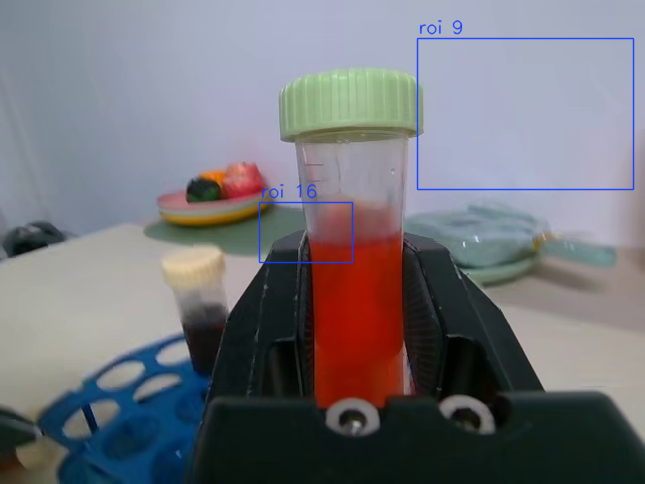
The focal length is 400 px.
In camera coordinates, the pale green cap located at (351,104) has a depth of 72 mm.
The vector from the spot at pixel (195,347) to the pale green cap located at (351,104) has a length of 193 mm.
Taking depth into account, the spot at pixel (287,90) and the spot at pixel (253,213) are 659 mm apart.
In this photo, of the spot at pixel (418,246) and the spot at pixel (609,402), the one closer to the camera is the spot at pixel (609,402).
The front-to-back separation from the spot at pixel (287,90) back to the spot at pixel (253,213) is 649 mm.
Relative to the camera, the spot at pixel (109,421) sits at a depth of 198 mm.
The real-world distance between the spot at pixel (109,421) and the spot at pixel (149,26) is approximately 841 mm.
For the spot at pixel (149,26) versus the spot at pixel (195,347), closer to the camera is the spot at pixel (195,347).
